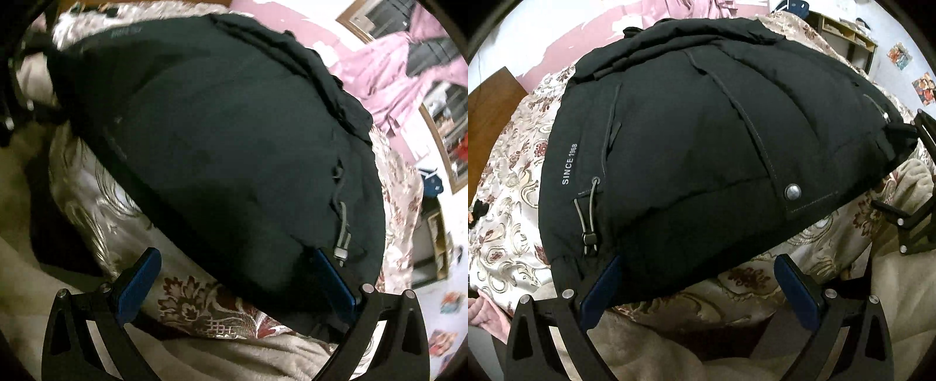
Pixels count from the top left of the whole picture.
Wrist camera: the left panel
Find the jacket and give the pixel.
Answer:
(234, 140)

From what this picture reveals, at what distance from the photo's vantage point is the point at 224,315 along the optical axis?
103 millimetres

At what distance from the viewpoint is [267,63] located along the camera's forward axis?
0.687ft

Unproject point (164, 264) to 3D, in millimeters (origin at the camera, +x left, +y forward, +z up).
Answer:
(44, 102, -42)

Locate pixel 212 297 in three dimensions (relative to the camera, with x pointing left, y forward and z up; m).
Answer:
(0.015, 0.106, -0.065)

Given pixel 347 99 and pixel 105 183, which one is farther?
pixel 347 99

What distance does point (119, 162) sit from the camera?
10.7cm

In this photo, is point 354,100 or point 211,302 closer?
point 211,302

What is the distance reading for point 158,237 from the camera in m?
0.11

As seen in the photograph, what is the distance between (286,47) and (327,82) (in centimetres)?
9.6

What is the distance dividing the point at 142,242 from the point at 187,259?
31mm

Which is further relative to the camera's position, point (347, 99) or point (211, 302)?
point (347, 99)

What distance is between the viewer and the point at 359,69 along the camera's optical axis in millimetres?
773

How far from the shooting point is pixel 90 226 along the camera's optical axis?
8.8 centimetres

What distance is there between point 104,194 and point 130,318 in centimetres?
8.1

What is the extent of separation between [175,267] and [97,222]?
60mm

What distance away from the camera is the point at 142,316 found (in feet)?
0.28

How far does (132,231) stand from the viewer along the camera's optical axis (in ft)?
0.33
